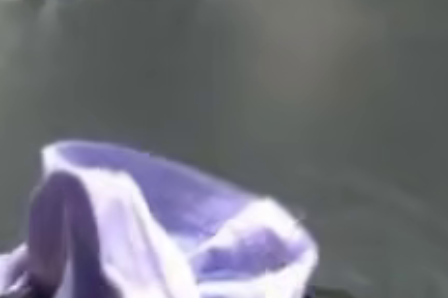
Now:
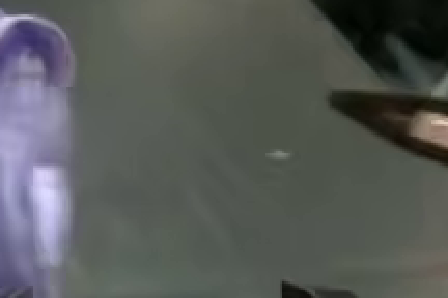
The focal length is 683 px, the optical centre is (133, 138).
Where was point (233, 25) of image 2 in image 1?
[407, 67]
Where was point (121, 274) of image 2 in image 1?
out of view
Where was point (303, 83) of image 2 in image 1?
out of view
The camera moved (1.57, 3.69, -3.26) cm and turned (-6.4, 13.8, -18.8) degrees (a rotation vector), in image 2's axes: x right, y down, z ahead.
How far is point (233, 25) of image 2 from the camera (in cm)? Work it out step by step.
Same point in image 1: (407, 67)
Lens distortion: small
Without the rotation = (407, 67) rotated by (6.4, -13.8, 18.8) degrees = (254, 59)
Disparity in y = 59 - 25 = 34 px
Pixels from centre = 59 - 138 = -79 px
Depth = (focal length · move down - pixels from centre · move ahead) / disparity = (683 · 3.69 - (-79) · (-3.26)) / 34 = (2520.27 - 257.54) / 34 = 2262.73 / 34 = 66.6 cm
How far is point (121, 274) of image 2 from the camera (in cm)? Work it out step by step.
Same point in image 1: out of view, so can't triangulate
Depth by eye ≈ 34.2 cm
